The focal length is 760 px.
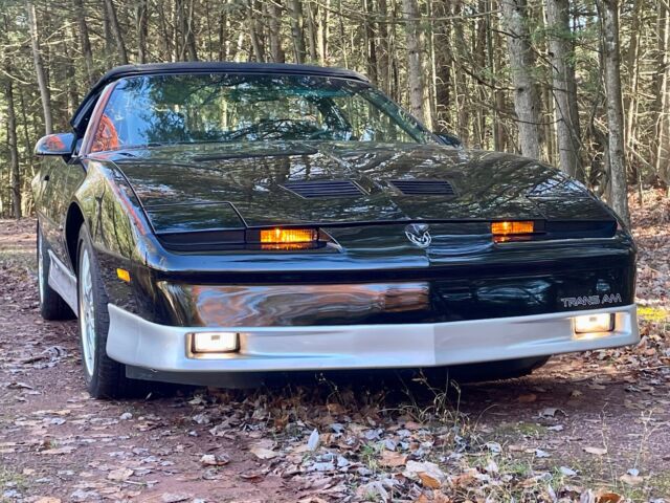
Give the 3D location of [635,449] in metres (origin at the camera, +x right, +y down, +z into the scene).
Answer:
(1.13, 0.74, 2.87)

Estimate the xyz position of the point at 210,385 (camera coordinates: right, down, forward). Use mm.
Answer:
(-508, 546, 3119)

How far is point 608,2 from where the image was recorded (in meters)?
7.34

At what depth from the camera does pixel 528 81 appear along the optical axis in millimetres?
8078

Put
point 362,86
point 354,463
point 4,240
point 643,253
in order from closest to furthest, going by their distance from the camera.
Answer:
point 354,463 → point 362,86 → point 643,253 → point 4,240

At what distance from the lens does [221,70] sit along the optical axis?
477cm

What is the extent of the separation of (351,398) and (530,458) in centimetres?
98

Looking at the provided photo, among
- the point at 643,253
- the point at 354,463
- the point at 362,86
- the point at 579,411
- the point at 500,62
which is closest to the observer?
the point at 354,463

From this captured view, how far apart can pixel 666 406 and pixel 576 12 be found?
10.8m

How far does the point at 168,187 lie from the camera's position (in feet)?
10.8

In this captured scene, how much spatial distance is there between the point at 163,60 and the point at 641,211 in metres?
12.0

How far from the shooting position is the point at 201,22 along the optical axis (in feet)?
66.2

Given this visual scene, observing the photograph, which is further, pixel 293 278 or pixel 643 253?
pixel 643 253

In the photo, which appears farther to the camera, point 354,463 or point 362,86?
point 362,86

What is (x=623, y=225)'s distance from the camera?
348cm

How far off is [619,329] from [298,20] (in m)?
11.4

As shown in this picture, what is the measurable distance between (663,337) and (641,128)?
17.9 metres

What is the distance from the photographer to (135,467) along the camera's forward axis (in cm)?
288

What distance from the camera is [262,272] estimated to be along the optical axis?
2.88 meters

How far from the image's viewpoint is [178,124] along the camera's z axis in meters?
4.26

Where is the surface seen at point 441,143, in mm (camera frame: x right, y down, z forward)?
(645, -658, 4629)

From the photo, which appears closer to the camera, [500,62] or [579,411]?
[579,411]

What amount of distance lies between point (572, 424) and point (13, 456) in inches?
89.9
